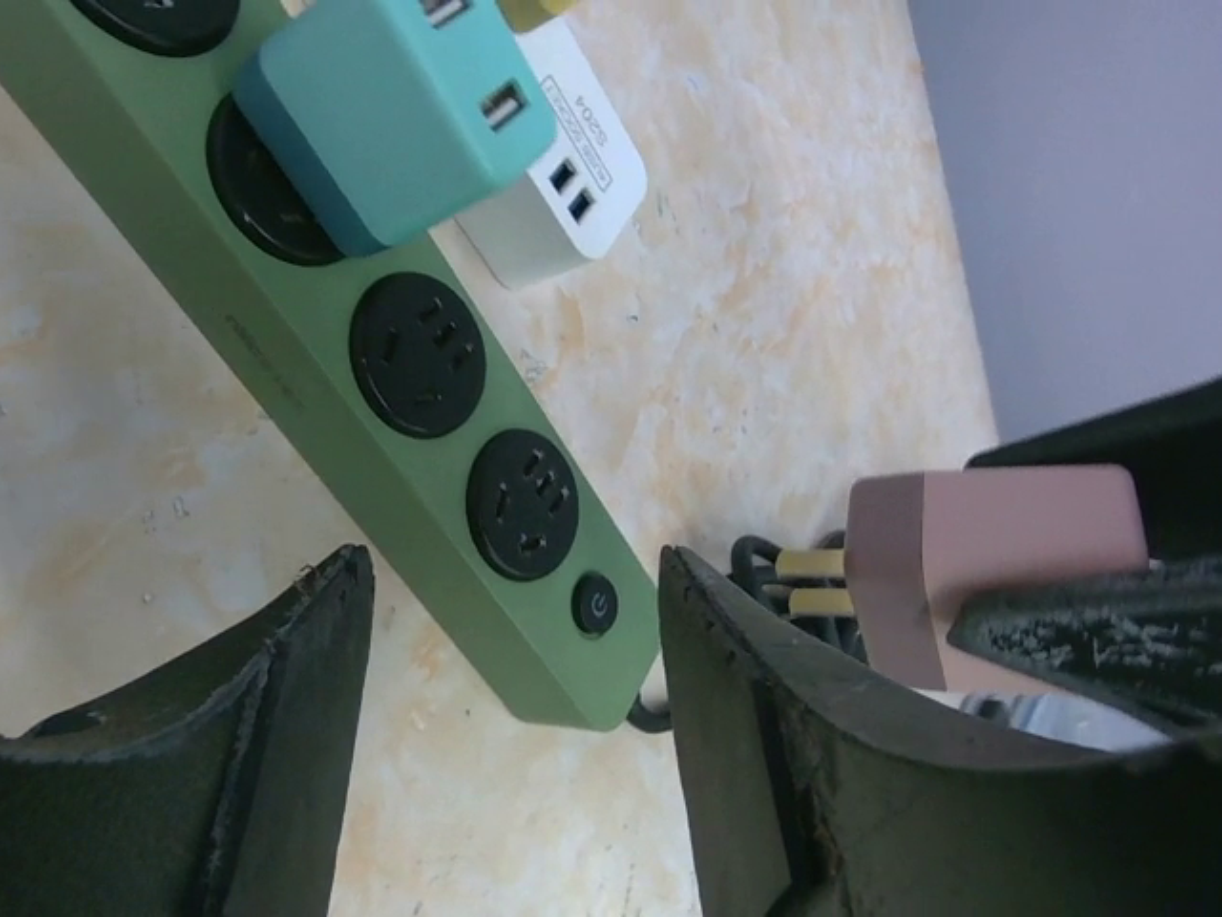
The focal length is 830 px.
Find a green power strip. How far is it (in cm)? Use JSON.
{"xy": [447, 472], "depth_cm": 18.5}
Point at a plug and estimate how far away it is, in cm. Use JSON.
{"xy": [390, 100], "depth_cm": 13.3}
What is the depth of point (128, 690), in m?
0.085
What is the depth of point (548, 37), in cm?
22.1
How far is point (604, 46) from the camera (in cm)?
29.3
